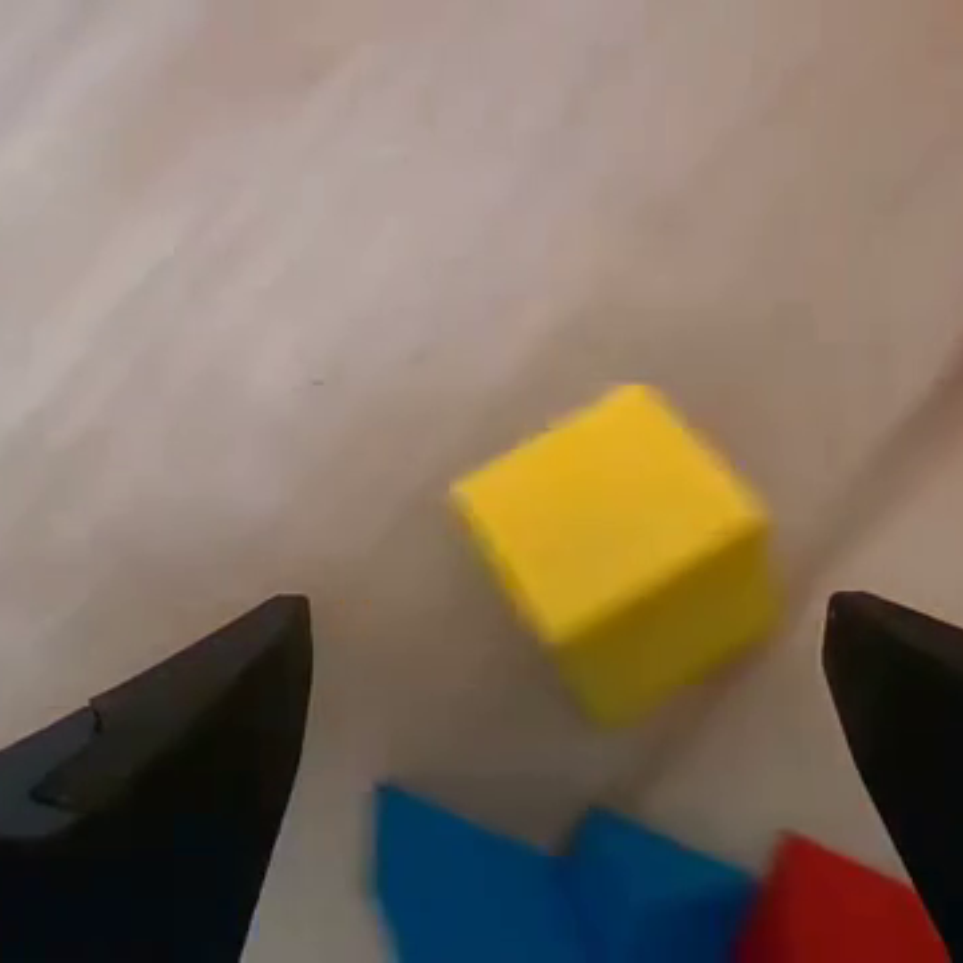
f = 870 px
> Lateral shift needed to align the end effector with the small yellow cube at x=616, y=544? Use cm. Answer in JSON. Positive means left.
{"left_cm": -0.6}
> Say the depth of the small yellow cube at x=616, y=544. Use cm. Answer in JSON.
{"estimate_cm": 10.1}
